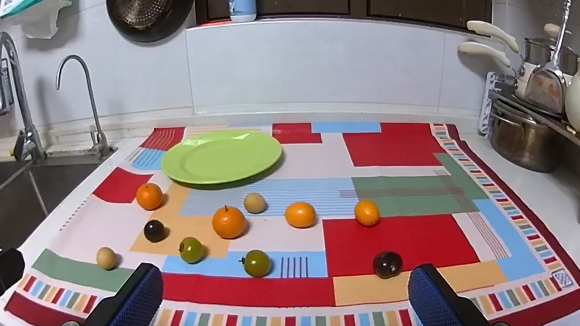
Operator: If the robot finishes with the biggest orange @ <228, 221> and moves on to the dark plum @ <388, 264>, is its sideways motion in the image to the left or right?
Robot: Right.
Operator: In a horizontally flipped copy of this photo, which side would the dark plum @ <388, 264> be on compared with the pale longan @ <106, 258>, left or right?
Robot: Left.
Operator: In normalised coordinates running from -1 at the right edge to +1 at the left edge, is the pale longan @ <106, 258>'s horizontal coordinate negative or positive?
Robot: Positive.
